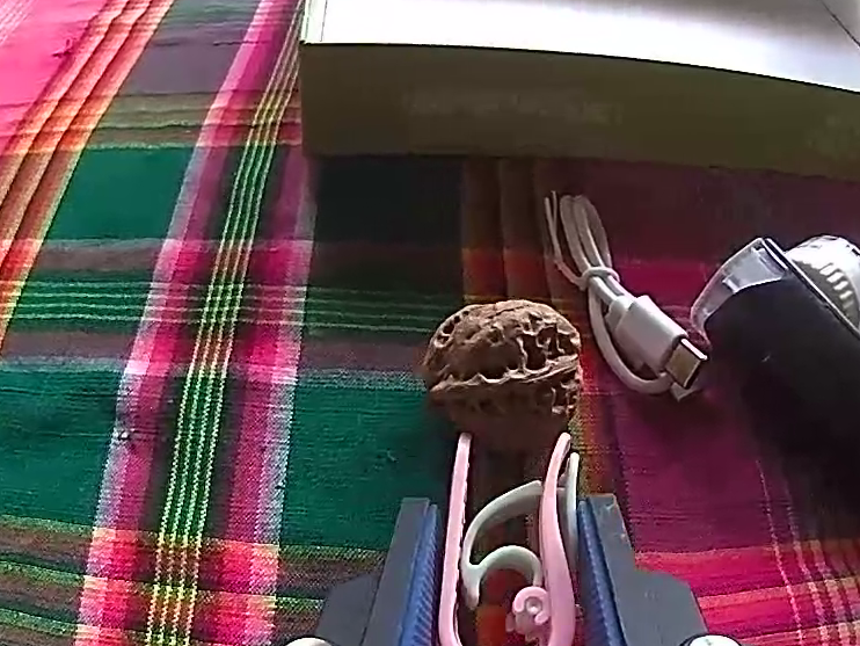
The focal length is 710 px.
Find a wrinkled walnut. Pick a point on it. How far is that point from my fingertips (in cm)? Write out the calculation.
Where the fingertips would meet: pixel (504, 522), depth ≈ 13.1 cm
Wrinkled walnut: pixel (502, 372), depth ≈ 13.0 cm
Forward = object depth - fingertip depth = 13.0 - 13.1 = -0.1 cm
Right of the fingertips ≈ 0.0 cm
Down from the fingertips ≈ -2.8 cm
Straight-line distance = √(forward² + right² + down²) = √((-0.1)² + 0.0² + (-2.8)²) = 2.8 cm
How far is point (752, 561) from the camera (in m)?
0.14
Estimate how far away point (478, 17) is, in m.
0.24
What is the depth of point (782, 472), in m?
0.15
